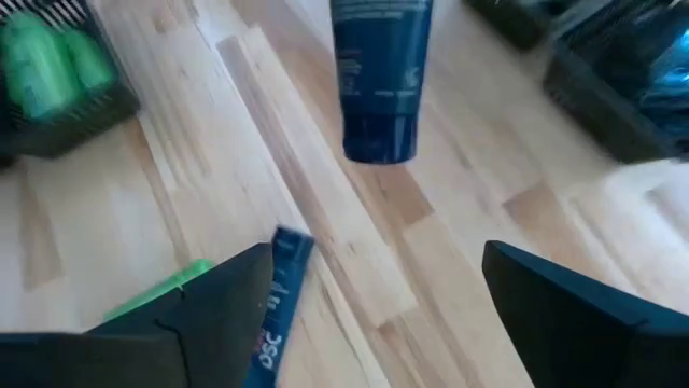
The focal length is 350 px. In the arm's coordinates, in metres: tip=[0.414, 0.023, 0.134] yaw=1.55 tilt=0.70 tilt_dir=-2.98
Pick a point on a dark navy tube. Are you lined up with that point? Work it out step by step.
Dark navy tube: pixel (293, 244)
Where the gripper would land if lowered straight down: (398, 287)
Offset right in the image ~ -0.071 m
Offset up in the image ~ 0.028 m
Image right, in the arm's axes = (cos(yaw), sin(yaw)) = (cos(1.55), sin(1.55)) = (0.021, 1.000)
Image up, in the arm's axes = (-sin(yaw), cos(yaw)) = (-1.000, 0.021)
Move = offset right * image right + offset up * image up = -0.071 * (0.021, 1.000) + 0.028 * (-1.000, 0.021) = (-0.029, -0.070) m
Goal = tip + move = (0.414, 0.023) + (-0.029, -0.070) = (0.385, -0.047) m
Distance to move = sqrt((-0.029)**2 + (-0.070)**2) = 0.076 m
Lined up (within 0.02 m)? 0.076 >= 0.02, so no
